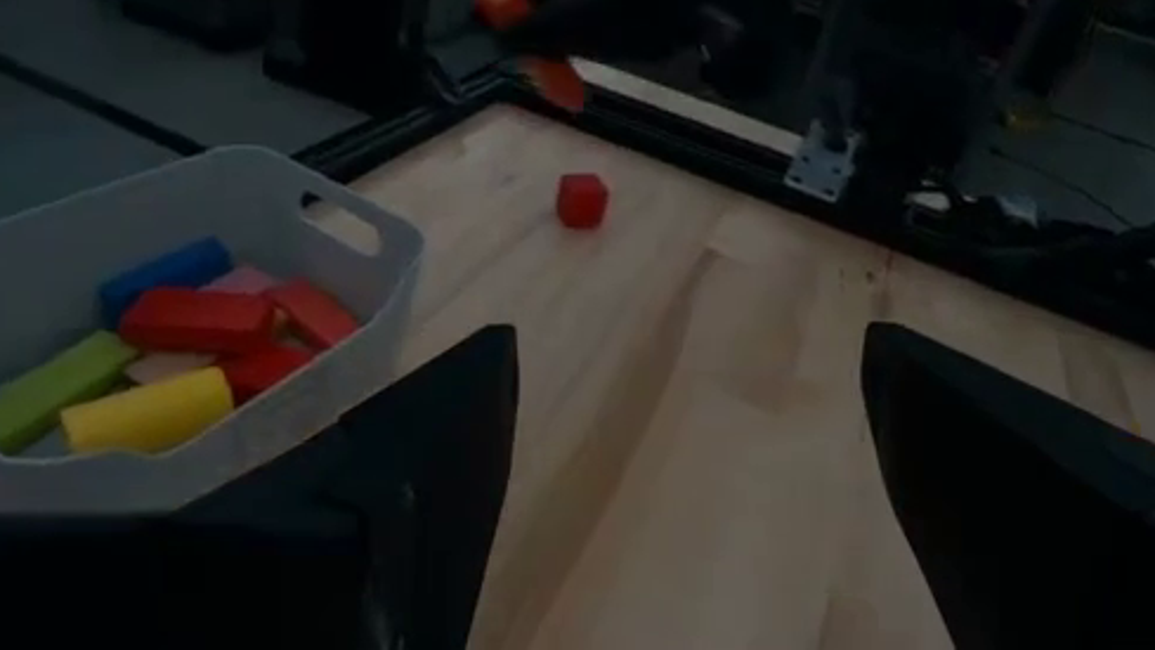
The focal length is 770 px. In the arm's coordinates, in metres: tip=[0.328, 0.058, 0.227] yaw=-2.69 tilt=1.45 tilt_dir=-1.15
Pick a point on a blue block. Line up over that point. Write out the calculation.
Blue block: at (192, 263)
Spot straight below the gripper: below the image
Offset right in the image ≈ -0.200 m
Offset up in the image ≈ 0.257 m
Image right, in the arm's axes = (cos(yaw), sin(yaw)) = (cos(-2.69), sin(-2.69)) = (-0.900, -0.436)
Image up, in the arm's axes = (-sin(yaw), cos(yaw)) = (0.436, -0.900)
Move = offset right × image right + offset up × image up = -0.200 × (-0.900, -0.436) + 0.257 × (0.436, -0.900) = (0.292, -0.144) m
Target = tip + move = (0.328, 0.058) + (0.292, -0.144) = (0.620, -0.086) m
Length of the move = √(0.292² + (-0.144)²) = 0.326 m
Lined up before moving (within 0.02 m)? 0.326 ≥ 0.02, so no
